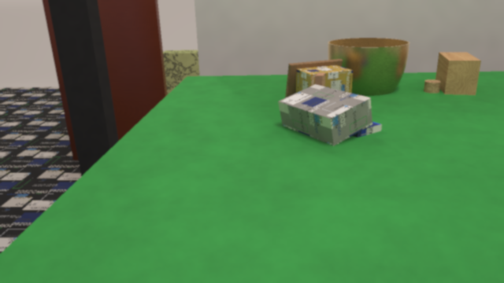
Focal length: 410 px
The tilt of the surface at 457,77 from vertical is 0 degrees.
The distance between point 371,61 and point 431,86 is 5.8 in.
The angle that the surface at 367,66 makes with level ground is 84 degrees.
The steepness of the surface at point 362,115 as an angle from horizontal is 90 degrees.
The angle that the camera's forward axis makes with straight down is 70 degrees.
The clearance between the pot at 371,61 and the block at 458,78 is 2.9 in.
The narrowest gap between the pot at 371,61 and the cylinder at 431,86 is 1.8 in.
